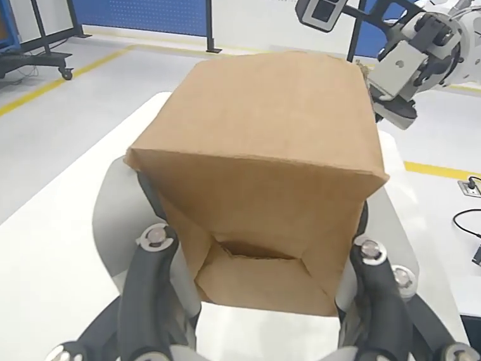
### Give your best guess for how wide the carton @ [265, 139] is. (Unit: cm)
About 7.8 cm.

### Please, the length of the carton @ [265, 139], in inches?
Approximately 4.3 in.

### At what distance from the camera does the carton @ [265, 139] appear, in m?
I'd estimate 0.093 m.

